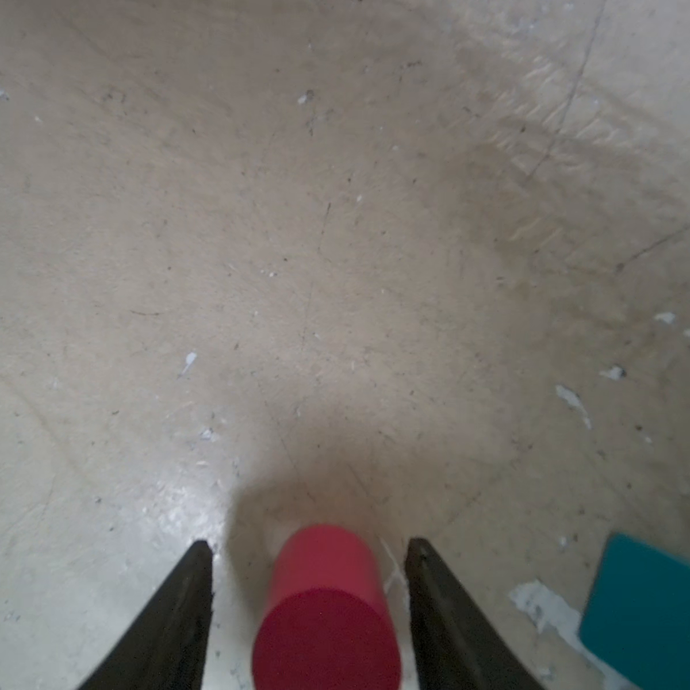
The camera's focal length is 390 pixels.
Measured from the fingertips, the teal block is 88 mm away.
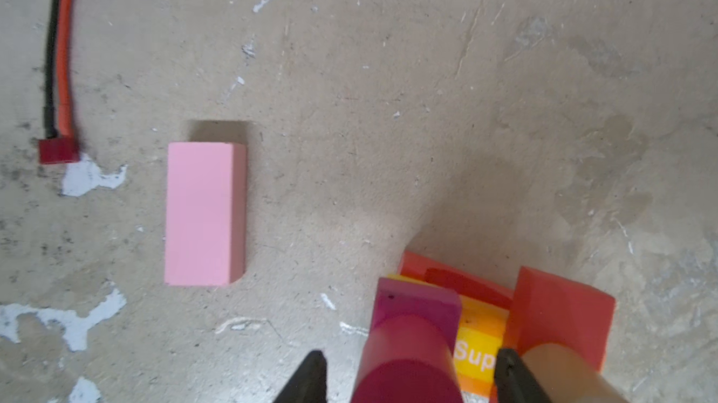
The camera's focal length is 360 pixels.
Measured from the fingertips, the red block at x=559, y=312 is 58 mm away.
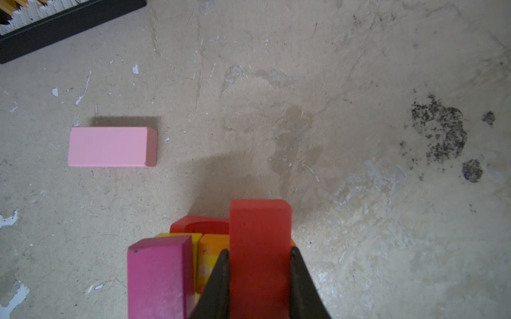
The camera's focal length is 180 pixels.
Measured from the fingertips, the yellow block at x=196, y=236 is 41 mm away.
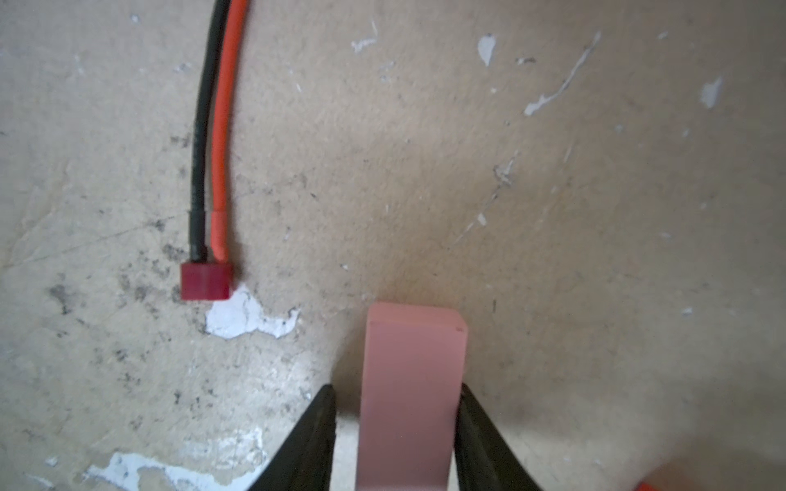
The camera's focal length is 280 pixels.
Measured from the fingertips, the pale pink block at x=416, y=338 is 31 mm away.
